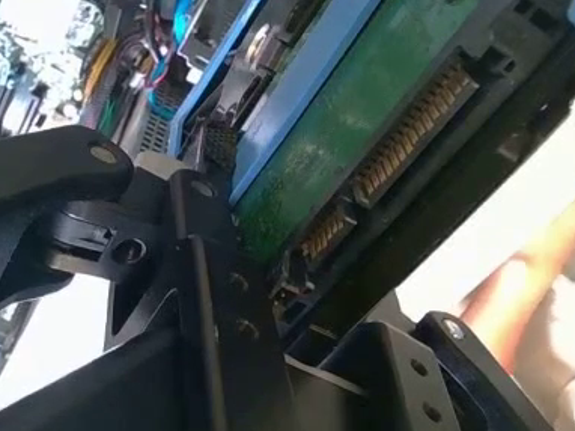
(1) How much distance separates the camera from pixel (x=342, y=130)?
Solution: 0.112 m
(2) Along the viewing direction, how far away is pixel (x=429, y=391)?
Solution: 0.093 m
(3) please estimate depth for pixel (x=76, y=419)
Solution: 0.064 m
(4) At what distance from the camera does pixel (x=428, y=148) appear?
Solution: 0.100 m
